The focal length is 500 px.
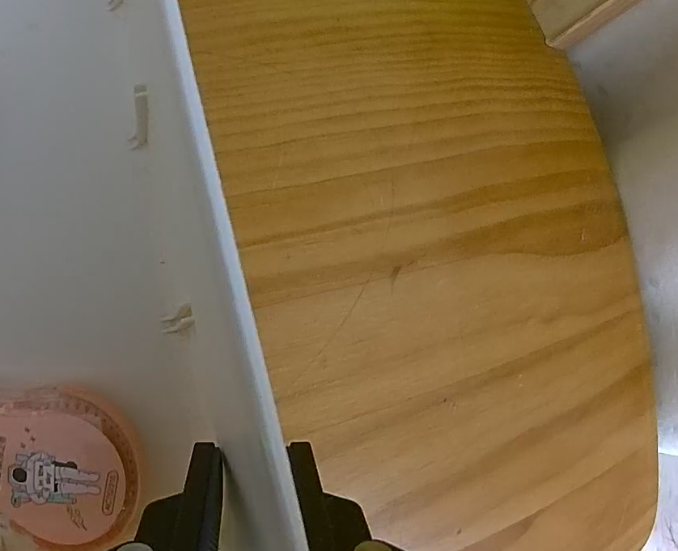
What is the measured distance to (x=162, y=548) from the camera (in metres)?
0.070

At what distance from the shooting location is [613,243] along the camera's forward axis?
0.237 m

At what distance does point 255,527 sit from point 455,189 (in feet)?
0.540

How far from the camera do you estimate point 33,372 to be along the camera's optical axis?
12.1 centimetres

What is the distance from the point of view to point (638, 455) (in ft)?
0.781

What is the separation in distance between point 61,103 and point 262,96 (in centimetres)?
8.1

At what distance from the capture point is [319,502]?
8.2 centimetres

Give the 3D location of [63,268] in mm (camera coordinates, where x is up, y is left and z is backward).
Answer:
(3, 78, -127)

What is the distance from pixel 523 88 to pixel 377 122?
89 mm

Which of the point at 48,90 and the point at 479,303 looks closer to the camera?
the point at 48,90

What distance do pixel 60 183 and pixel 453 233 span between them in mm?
151

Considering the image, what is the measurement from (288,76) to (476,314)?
126mm

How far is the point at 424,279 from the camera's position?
20.2cm

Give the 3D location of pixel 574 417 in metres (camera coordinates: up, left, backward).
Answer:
(-0.066, -0.119, -0.222)

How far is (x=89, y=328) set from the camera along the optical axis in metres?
0.129

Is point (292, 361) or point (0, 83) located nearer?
point (0, 83)

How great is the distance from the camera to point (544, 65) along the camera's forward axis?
0.237 metres

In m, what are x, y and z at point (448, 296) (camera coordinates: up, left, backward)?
(-0.008, -0.046, -0.205)

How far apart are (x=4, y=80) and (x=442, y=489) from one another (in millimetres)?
227

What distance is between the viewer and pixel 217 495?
85 millimetres

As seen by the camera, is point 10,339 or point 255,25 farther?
point 255,25
